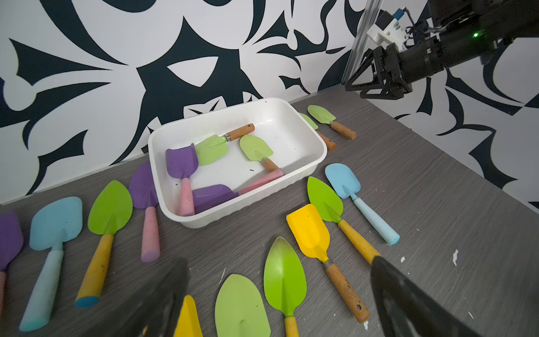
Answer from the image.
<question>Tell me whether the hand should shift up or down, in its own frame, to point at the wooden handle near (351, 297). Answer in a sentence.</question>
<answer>To aim directly at the wooden handle near (351, 297), the end effector must shift, in its own frame, down.</answer>
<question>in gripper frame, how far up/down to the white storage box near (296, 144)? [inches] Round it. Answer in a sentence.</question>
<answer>In the end effector's frame, the vertical correction needed to align with the white storage box near (296, 144) is 4 inches down.</answer>
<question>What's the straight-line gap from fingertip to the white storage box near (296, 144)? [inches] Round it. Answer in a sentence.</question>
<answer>The Euclidean distance from the gripper fingertips to the white storage box is 17 inches.</answer>
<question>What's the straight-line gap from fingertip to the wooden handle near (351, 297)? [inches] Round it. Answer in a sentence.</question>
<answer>The Euclidean distance from the gripper fingertips to the wooden handle near (351, 297) is 11 inches.</answer>
